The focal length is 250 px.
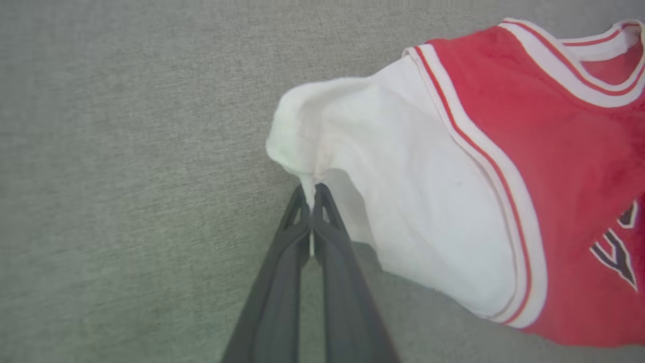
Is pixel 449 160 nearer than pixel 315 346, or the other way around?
pixel 315 346

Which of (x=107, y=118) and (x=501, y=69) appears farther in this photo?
(x=501, y=69)

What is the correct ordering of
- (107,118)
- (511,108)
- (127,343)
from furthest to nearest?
(511,108), (107,118), (127,343)

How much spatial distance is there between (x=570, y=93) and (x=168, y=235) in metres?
0.246

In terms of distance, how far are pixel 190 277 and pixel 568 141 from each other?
0.220m

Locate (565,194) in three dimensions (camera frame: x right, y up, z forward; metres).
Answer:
(0.136, -0.011, 0.130)

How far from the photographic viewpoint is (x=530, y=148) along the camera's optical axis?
13.8 centimetres

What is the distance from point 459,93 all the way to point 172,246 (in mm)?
172

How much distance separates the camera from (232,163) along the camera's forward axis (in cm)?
12.4

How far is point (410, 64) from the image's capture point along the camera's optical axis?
0.146 m

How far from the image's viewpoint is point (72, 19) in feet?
0.457

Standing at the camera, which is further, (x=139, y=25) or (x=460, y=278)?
(x=139, y=25)

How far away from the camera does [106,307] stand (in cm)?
10.3

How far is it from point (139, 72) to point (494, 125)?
0.663ft

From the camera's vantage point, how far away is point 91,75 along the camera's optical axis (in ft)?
0.424

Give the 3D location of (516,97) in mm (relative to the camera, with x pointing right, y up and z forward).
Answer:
(121, 47, 147)

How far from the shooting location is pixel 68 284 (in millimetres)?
103

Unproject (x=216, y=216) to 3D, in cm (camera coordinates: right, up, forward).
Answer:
(-4.9, -2.0, 11.7)

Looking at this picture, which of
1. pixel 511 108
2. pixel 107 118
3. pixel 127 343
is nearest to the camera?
pixel 127 343

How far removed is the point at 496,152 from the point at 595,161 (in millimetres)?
67

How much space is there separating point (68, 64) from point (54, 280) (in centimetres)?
11.3

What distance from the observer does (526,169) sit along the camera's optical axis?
0.433 ft

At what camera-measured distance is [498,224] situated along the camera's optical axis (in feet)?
0.400
